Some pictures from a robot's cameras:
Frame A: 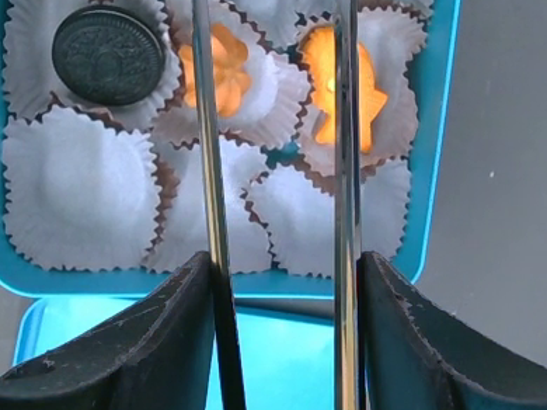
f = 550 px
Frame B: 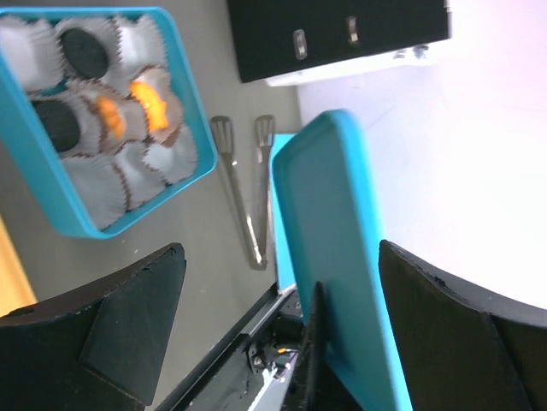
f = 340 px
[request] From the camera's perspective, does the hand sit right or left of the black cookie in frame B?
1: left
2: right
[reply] 2: right
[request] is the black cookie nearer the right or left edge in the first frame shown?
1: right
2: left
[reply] 2: left
